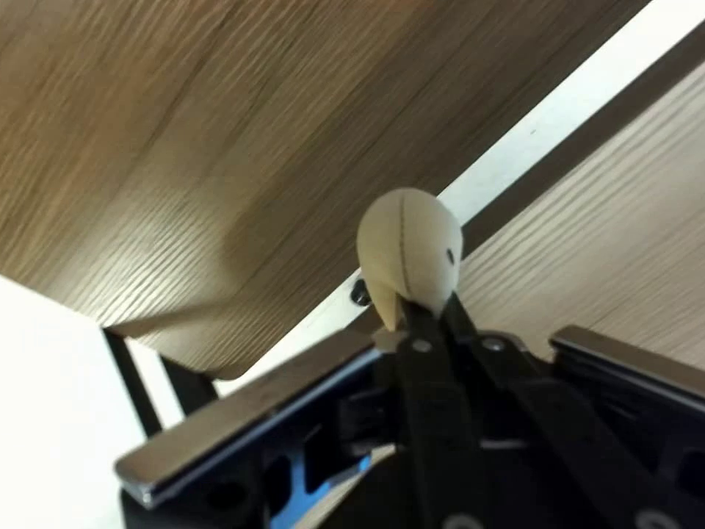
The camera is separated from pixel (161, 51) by 26.8 cm.
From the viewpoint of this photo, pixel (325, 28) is 26.8 cm away.
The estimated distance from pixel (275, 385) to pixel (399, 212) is 8.0 cm.
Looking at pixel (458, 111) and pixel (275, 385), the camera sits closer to pixel (275, 385).
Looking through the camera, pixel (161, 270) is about 34.9 cm away.
